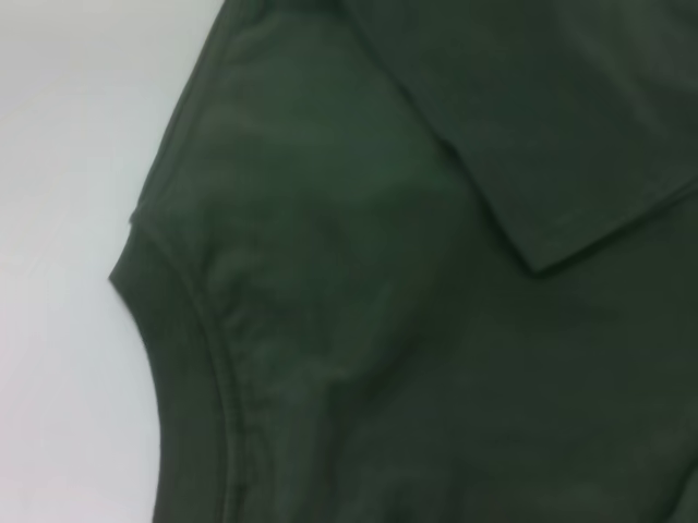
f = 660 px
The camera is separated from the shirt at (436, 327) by 0.253 m.
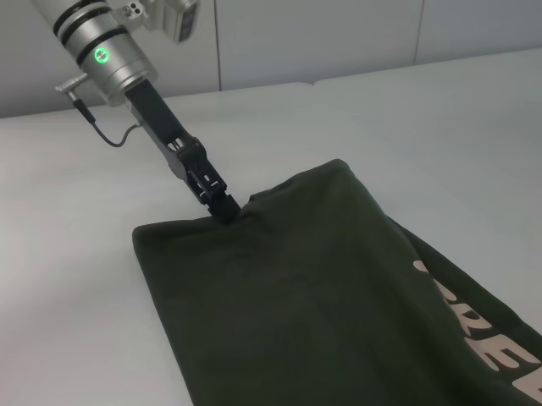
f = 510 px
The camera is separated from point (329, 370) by 0.379 m.
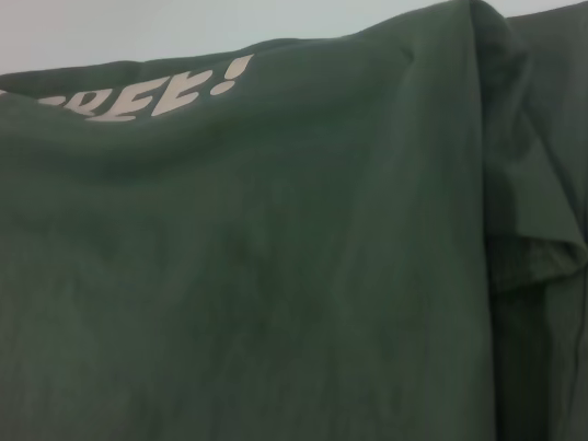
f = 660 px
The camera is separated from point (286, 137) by 0.299 m.
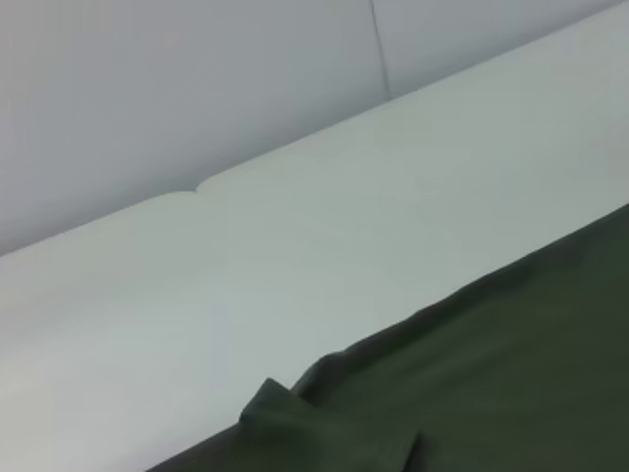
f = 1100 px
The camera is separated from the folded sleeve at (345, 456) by 0.482 m.
